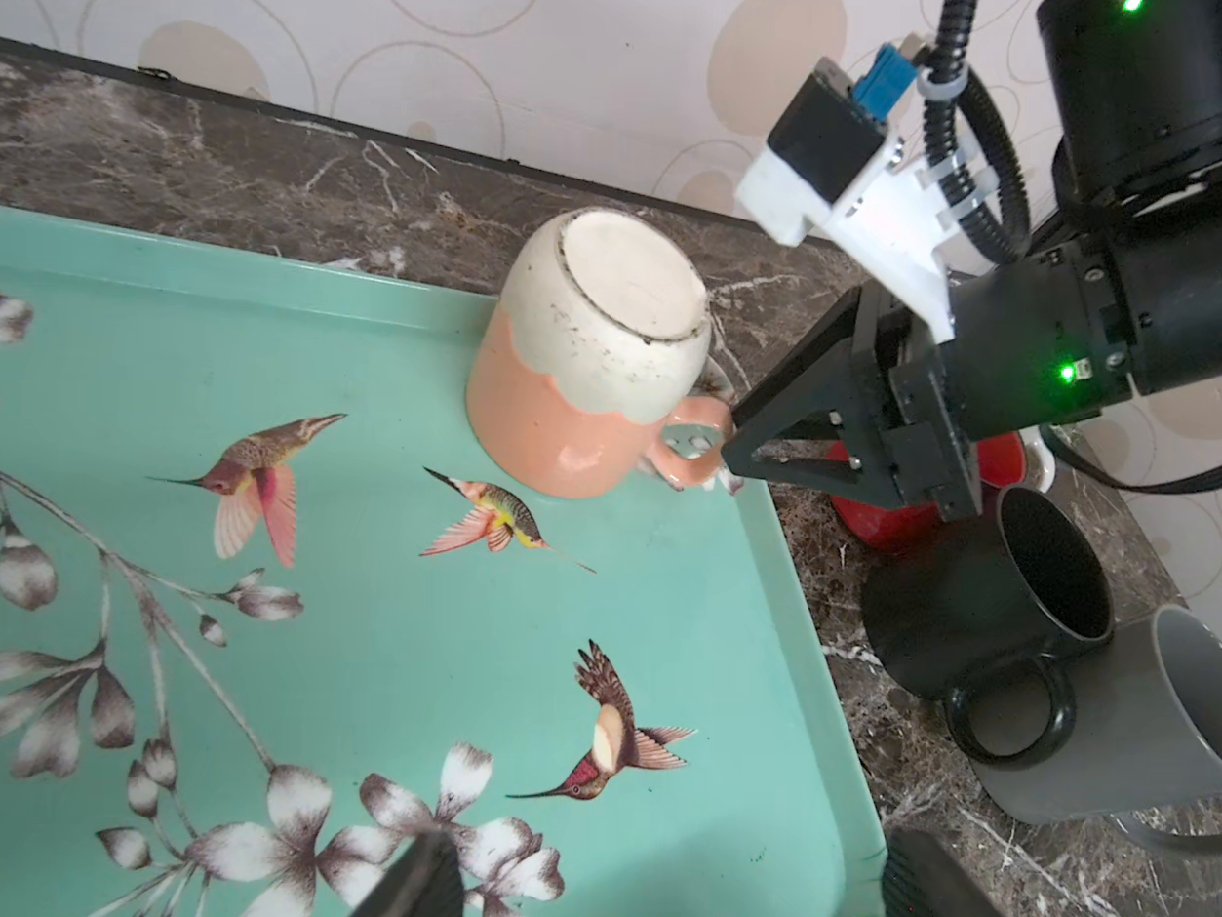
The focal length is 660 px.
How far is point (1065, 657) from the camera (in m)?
0.31
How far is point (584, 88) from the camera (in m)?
0.43
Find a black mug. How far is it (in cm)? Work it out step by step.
Position in the image: (990, 605)
Edge pixels: (914, 694), (1103, 572)
Apparent size = √((1103 − 914)² + (694 − 572)²) = 225 px
Real size ≈ 11.5 cm
Depth = focal length × real size / apparent size = 660 × 11.5 / 225 = 33.7 cm
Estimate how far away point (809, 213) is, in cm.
22.3
